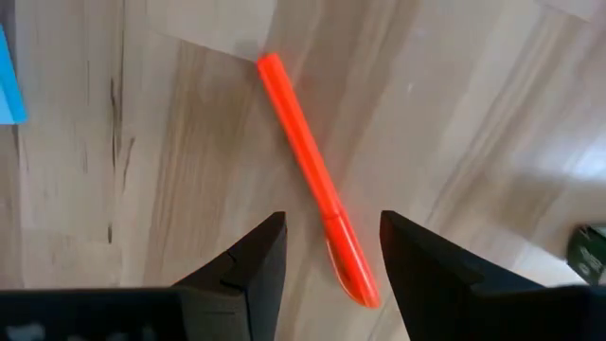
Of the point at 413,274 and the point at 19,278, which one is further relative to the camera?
the point at 19,278

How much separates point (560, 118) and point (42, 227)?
0.241 metres

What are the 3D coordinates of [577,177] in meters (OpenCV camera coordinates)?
(0.136, 0.003, 0.154)

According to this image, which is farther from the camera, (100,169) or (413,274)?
(100,169)

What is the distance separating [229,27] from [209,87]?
0.077 ft

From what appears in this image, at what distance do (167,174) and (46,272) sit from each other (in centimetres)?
7.8

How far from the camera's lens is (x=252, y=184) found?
0.452 ft

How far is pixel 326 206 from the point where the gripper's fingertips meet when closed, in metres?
0.029

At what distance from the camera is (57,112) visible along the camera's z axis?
0.118 meters

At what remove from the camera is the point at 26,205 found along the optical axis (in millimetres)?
131

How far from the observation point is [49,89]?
4.54 inches

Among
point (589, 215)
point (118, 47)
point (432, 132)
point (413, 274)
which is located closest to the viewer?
point (413, 274)

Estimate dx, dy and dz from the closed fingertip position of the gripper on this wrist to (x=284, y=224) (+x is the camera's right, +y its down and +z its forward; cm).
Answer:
(-1.8, -0.2, -1.4)

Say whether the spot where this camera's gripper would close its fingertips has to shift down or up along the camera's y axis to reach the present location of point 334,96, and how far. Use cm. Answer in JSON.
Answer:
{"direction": "up", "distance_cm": 5.0}

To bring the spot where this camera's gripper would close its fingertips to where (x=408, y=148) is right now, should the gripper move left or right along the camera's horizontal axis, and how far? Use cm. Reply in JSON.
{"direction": "right", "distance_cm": 3.4}

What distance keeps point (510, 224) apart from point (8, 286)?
0.821 feet

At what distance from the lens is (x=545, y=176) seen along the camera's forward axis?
15.2 cm

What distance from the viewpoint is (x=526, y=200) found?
15.6 centimetres

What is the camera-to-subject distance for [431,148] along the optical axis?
0.140 metres

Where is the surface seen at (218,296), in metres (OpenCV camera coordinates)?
(-0.013, 0.018, 0.045)

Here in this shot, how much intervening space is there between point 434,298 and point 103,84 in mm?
133

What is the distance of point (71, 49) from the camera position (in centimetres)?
11.1

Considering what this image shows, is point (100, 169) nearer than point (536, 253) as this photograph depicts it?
Yes

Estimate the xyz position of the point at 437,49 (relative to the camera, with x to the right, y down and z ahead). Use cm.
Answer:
(5.2, -5.0, 12.5)

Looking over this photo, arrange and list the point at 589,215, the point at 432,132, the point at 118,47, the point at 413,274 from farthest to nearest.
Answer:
the point at 589,215, the point at 432,132, the point at 118,47, the point at 413,274

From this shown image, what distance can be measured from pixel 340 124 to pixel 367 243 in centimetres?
6.4

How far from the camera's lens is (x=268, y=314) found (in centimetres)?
7.6
